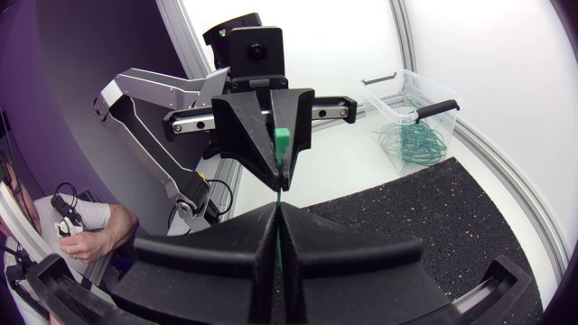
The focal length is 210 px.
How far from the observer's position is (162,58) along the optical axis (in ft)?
5.94

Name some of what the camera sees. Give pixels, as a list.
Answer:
- transparent bin (433, 90)

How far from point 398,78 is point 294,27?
365mm

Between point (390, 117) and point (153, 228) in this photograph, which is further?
point (153, 228)

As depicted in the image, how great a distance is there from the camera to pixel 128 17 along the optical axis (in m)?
1.22

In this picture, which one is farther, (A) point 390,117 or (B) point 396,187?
(B) point 396,187

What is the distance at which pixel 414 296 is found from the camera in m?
0.03

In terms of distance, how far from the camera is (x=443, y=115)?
338 mm

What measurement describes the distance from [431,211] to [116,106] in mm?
655

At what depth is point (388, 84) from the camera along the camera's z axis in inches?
26.37

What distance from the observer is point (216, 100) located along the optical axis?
0.433ft

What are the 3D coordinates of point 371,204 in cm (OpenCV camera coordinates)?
(18.7, 10.7, 38.4)

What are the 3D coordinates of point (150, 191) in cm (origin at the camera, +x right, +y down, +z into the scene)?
(-102.8, 31.3, 136.9)

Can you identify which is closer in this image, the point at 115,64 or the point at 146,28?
the point at 115,64

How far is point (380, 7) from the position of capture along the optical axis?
0.52m

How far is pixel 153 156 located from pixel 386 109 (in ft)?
1.53

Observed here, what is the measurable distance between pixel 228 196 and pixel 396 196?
1.363 ft

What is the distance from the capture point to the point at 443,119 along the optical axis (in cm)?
34.4
